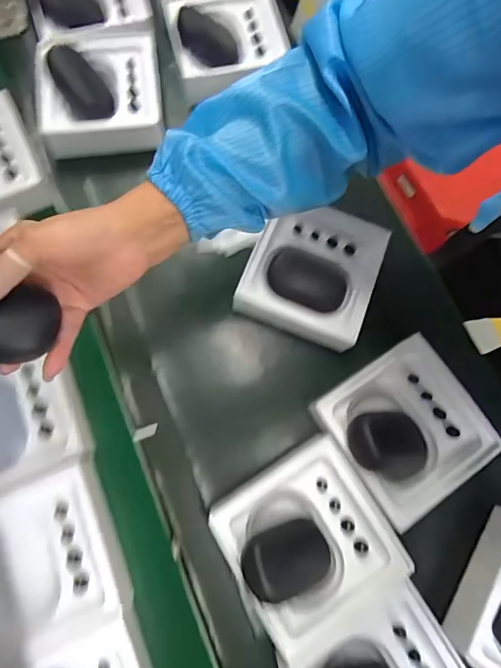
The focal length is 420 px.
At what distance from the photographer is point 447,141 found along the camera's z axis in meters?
0.298

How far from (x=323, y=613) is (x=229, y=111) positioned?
1.410 feet

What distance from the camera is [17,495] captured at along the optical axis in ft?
1.306

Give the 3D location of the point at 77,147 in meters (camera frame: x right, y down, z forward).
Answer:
(-0.206, -0.224, 0.483)

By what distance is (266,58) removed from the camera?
0.524m

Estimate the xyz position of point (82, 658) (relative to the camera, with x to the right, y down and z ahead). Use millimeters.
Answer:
(-141, 268, 375)

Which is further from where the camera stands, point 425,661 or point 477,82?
point 425,661

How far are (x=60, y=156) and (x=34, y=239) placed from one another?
0.295m

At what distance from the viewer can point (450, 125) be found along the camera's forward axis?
0.911ft

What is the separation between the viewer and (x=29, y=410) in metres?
0.417

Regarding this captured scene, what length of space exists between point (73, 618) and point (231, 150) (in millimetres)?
404

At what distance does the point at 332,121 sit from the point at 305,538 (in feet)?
1.188

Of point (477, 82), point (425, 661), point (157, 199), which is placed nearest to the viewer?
point (477, 82)

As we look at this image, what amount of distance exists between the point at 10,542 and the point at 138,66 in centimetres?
53.7

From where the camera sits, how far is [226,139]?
302mm

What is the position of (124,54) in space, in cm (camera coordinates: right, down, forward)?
(-15.7, -35.0, 49.5)

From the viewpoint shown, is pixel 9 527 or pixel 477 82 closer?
pixel 477 82

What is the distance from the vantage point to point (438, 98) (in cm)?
25.5

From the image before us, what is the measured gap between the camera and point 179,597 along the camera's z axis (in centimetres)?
57.8

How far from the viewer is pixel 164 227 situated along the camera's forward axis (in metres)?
0.302

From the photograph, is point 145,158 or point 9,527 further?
point 145,158

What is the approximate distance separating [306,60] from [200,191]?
0.132 meters

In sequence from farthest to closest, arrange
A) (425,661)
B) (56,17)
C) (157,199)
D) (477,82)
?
(56,17)
(425,661)
(157,199)
(477,82)
